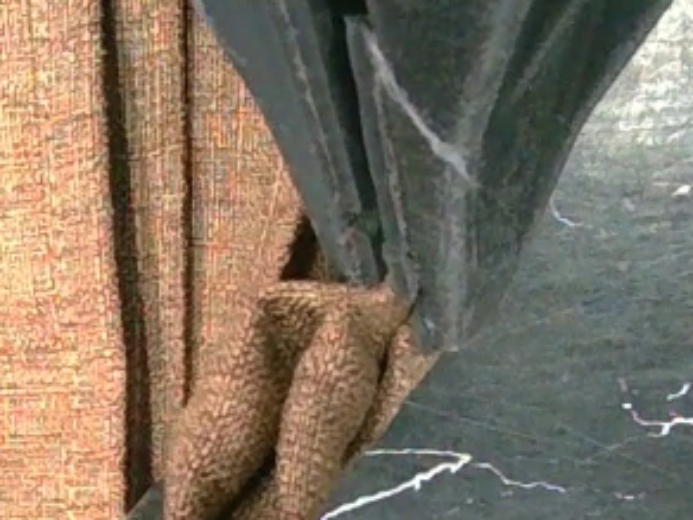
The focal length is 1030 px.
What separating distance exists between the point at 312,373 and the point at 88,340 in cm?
4.3

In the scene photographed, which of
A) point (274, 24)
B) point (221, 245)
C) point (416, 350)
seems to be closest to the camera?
point (274, 24)

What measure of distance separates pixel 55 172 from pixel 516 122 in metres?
0.07

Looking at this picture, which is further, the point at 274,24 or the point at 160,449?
the point at 160,449

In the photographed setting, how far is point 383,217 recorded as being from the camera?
10.7 cm

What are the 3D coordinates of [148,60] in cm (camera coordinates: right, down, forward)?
(-2.8, -2.8, 14.7)

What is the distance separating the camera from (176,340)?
0.15m

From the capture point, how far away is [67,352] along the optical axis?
14.9cm

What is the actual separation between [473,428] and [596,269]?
3.2cm

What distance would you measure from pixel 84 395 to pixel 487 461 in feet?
0.22

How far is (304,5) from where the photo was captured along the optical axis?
85mm

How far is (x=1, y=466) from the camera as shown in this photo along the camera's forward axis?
0.15 meters

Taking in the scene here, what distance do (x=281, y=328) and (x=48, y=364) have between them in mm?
43

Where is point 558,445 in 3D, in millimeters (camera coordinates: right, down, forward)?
(34, 30, 169)

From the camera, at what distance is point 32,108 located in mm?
145

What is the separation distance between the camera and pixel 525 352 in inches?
6.56

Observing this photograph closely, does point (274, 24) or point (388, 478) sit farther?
point (388, 478)

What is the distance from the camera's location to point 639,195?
0.534ft

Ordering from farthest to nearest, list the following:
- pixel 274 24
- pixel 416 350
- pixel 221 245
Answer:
1. pixel 221 245
2. pixel 416 350
3. pixel 274 24

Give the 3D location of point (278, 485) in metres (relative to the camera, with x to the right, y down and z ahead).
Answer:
(-0.008, 0.027, 0.120)

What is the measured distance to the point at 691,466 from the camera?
169 mm

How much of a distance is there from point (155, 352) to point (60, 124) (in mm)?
36
